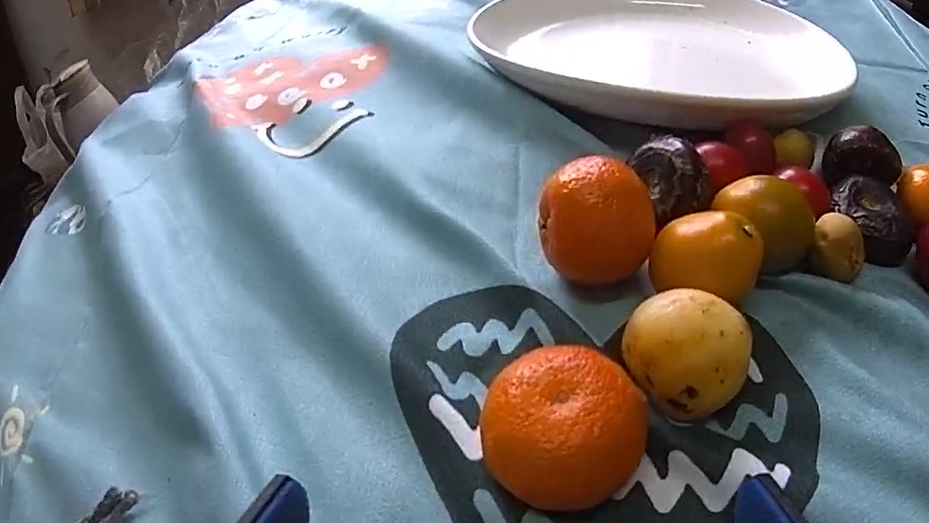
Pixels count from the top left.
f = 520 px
| depth reading for the yellow fruit at pixel (685, 349) (centimetres) | 13.9 |
| far object the empty white plate at pixel (655, 53) vs the mandarin at pixel (564, 427) | empty white plate |
| the mandarin at pixel (564, 427) - width (centimetres) | 4.4 |
